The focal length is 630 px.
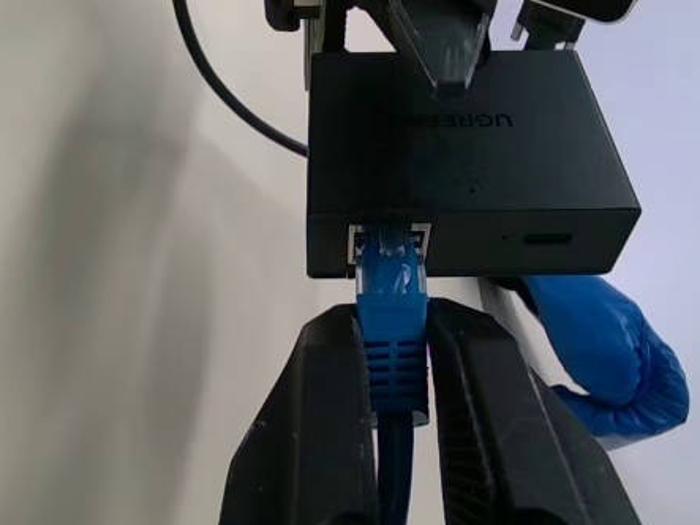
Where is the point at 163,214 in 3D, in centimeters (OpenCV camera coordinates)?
(-6.5, -1.7, 21.7)

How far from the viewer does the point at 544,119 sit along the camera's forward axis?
118mm

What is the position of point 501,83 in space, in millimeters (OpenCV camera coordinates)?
(29, -35, 121)

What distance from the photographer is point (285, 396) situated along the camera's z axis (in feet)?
0.243

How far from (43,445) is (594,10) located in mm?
177

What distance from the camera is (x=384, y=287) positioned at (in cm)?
9.8

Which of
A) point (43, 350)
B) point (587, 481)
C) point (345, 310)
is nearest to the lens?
point (587, 481)

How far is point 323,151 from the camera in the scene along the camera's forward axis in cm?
10.9

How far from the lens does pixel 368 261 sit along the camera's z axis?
0.103 meters

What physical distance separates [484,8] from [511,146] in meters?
0.024

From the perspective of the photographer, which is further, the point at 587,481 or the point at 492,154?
the point at 492,154

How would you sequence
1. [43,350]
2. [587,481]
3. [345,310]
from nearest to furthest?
1. [587,481]
2. [345,310]
3. [43,350]

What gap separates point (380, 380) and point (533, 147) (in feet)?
0.173

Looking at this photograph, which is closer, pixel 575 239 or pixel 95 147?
pixel 575 239

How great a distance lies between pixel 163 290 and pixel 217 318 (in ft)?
0.082

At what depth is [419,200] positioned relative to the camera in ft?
0.350

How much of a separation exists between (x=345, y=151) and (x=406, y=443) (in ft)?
0.164

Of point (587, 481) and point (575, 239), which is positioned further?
point (575, 239)

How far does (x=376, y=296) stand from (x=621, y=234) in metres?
0.049

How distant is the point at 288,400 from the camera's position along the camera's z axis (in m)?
0.072

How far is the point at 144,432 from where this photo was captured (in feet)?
0.558

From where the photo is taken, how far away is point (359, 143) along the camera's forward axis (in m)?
0.111

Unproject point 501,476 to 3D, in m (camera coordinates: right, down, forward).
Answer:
(0.015, 0.021, 0.061)
